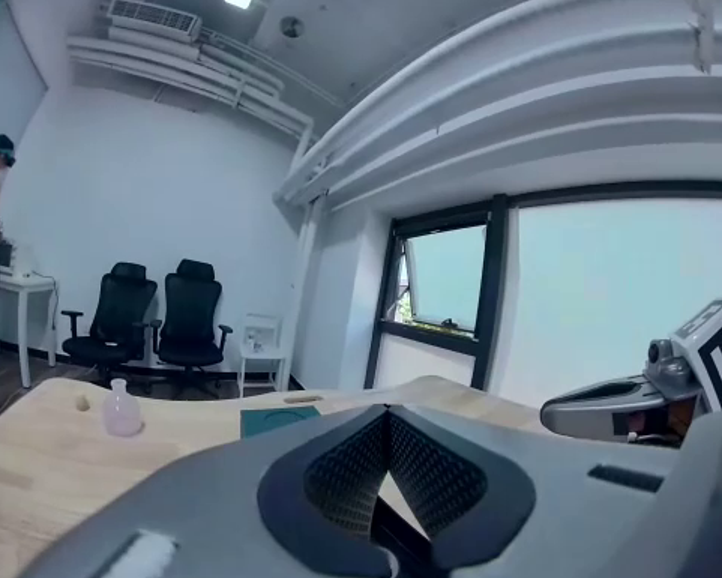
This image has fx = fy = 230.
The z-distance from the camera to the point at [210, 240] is 2.07 meters.
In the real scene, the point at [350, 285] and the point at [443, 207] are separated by 0.93 meters, point to point.
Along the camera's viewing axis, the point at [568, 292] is 0.87 meters out.
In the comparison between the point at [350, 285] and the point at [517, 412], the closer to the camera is the point at [517, 412].
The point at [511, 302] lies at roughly 1.11 meters from the camera.
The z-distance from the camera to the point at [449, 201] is 1.41 meters.
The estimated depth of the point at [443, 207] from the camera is 1.53 meters.
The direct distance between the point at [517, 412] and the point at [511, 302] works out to 0.69 meters.
